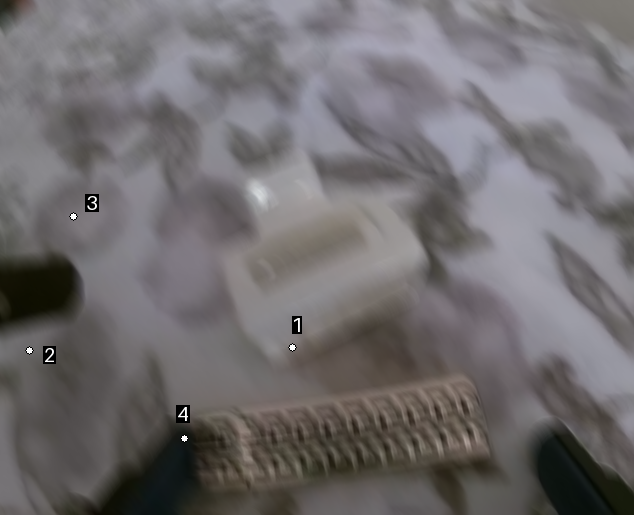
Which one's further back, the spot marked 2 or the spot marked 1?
spot marked 2
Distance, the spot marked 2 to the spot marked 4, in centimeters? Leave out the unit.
9.4
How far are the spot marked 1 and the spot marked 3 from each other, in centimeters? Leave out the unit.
13.0
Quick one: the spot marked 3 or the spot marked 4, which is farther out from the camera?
spot marked 3
